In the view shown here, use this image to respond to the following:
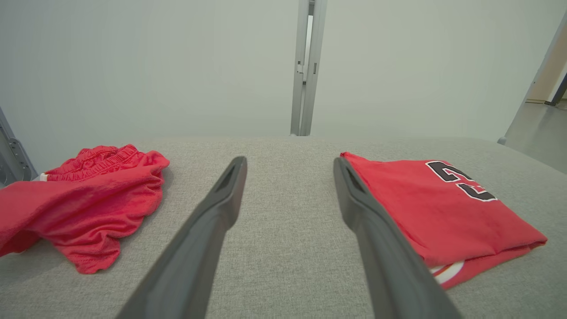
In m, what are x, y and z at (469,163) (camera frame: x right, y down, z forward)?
(0.378, 0.023, 0.429)

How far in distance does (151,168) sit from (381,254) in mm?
279

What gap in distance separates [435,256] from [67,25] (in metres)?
0.97

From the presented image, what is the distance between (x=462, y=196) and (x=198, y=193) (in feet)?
1.14

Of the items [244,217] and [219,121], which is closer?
[244,217]

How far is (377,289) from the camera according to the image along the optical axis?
2.44 inches

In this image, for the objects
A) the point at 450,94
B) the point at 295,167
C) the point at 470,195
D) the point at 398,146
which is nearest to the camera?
the point at 470,195

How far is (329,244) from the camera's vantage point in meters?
0.24

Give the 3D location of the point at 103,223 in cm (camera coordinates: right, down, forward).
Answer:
(-18.6, 7.5, 21.6)

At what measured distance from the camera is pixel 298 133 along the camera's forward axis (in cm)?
83.5

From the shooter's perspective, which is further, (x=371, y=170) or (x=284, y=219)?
(x=371, y=170)

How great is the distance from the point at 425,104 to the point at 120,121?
1.12 m

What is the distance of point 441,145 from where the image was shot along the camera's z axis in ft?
1.67

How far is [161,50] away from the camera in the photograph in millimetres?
645

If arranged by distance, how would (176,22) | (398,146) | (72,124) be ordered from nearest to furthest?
(398,146), (176,22), (72,124)

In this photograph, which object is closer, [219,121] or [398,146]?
[398,146]

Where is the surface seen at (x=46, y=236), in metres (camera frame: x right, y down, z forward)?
(-0.234, 0.083, 0.198)

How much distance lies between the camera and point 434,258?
0.20 meters

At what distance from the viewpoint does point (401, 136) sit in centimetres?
89.1

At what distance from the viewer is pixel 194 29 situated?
631 millimetres

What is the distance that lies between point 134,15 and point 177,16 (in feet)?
0.40

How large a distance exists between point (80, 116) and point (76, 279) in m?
0.75

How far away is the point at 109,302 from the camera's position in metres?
0.18
